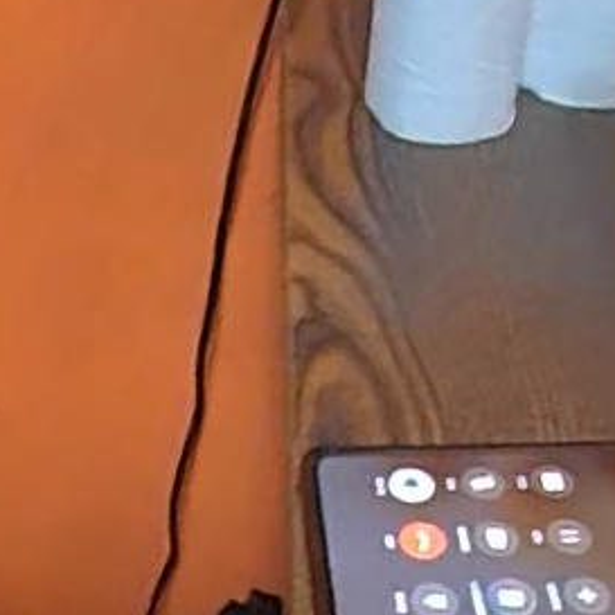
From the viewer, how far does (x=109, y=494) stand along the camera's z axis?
3.250 ft

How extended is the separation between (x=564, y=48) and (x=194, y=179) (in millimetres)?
319

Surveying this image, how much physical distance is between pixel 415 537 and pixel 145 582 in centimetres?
70.4

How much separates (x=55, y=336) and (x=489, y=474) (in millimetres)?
582

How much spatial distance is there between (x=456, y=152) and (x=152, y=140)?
291 millimetres

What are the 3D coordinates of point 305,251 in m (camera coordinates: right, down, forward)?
(-0.001, -0.020, 0.471)

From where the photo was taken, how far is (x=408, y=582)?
34.3 centimetres

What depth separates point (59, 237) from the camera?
0.849m

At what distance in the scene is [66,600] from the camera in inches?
39.97

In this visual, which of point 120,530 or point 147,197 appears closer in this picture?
point 147,197

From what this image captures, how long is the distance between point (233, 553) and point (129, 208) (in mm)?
230

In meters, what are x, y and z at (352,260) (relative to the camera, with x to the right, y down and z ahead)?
(0.016, -0.017, 0.475)

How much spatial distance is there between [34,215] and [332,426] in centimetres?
46.9

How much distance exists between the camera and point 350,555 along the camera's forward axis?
35.1cm

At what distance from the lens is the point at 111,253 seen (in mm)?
855

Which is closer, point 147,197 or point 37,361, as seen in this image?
point 147,197

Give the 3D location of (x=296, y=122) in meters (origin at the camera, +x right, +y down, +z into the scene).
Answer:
(-0.004, -0.072, 0.527)

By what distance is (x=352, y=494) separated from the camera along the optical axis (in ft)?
1.206

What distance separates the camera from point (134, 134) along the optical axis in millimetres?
767

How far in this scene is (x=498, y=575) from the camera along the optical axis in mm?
346
